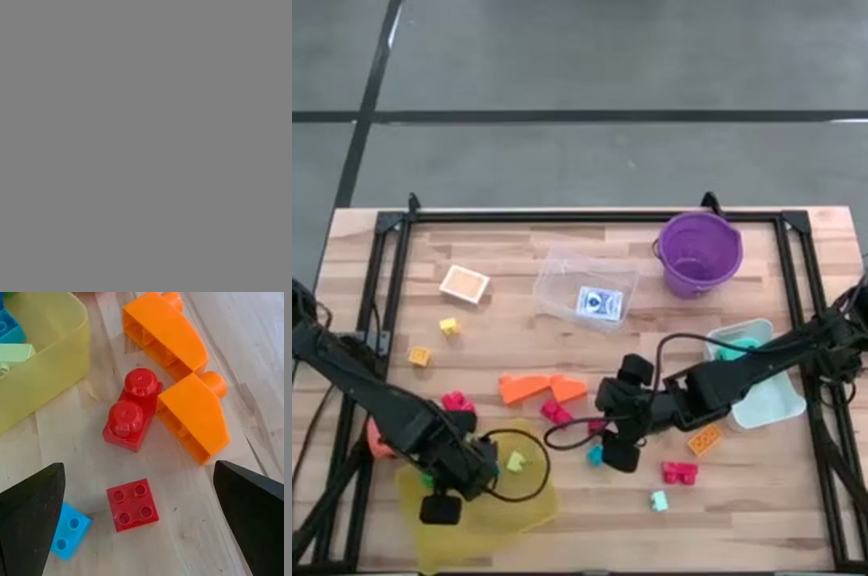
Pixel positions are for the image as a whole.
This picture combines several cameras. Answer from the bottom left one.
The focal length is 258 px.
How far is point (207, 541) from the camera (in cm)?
19.3
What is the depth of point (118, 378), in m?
0.251
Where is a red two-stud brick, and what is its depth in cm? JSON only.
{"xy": [129, 413], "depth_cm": 19.5}
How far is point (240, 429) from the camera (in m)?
0.224
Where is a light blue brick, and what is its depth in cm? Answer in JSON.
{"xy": [71, 530], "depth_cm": 18.2}
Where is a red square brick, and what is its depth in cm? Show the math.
Location: (132, 505)
Opposite edges: (126, 484), (138, 526)
Span in pixels = sqrt((138 - 126)^2 + (526 - 484)^2) = 44 px
True span ≈ 3.1 cm
Distance from the camera = focal length * true span / span in pixels = 258 * 3.1 / 44 = 18.2 cm
